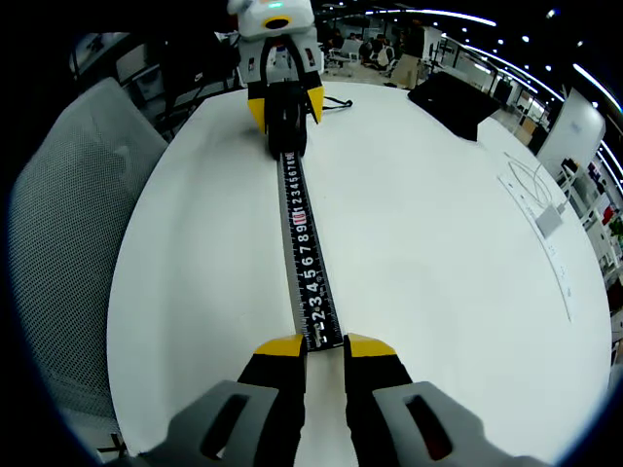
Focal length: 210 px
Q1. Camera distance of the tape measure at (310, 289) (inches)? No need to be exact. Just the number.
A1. 5

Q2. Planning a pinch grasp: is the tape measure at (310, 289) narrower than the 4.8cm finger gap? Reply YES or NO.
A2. YES

